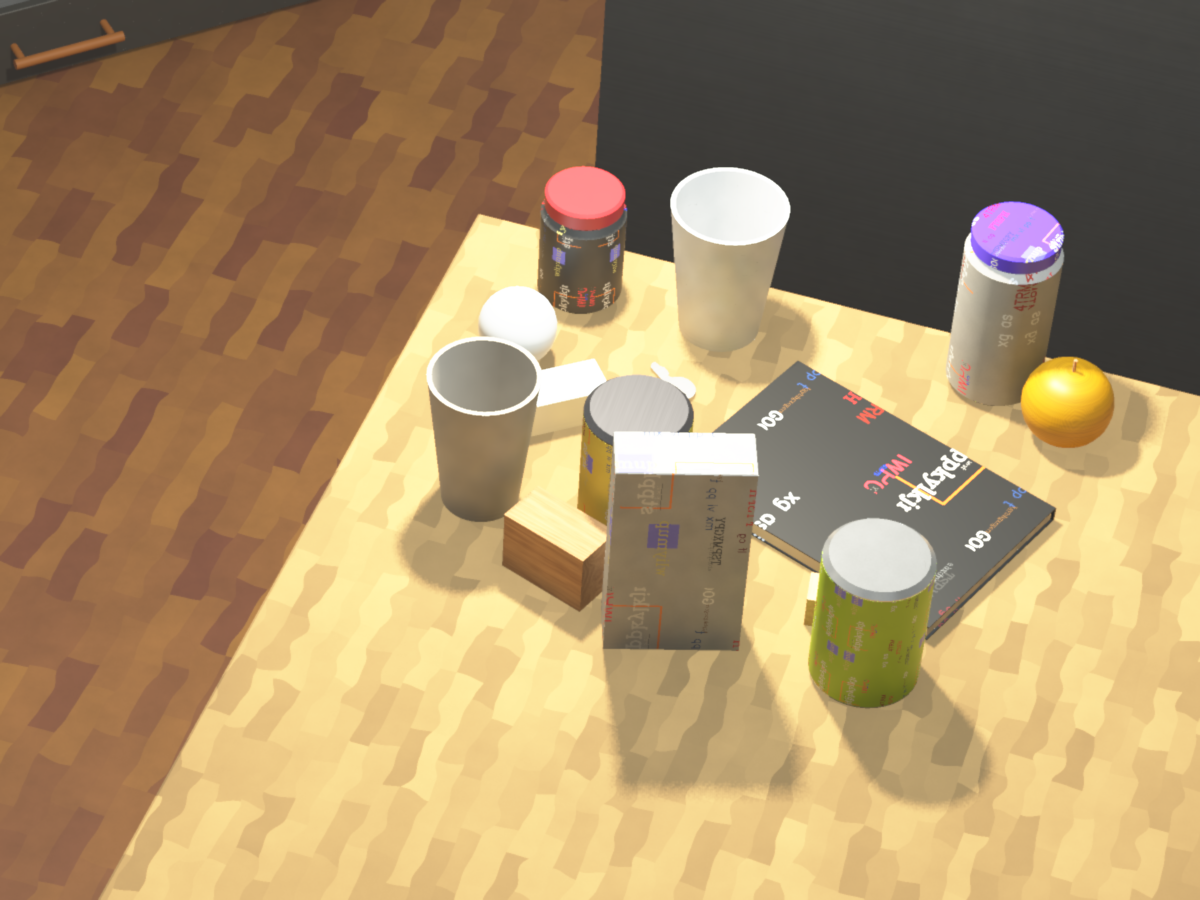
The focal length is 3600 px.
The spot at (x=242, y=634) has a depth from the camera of 11ft.
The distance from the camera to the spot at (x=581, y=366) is 8ft.
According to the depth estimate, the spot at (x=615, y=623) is 8ft from the camera.
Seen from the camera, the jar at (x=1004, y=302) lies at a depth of 8ft.
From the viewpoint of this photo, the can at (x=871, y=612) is 8ft away.
